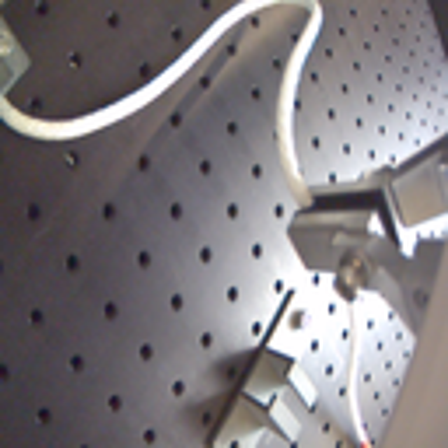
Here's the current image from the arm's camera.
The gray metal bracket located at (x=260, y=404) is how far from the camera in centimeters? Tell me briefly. Close to 19.1 cm.
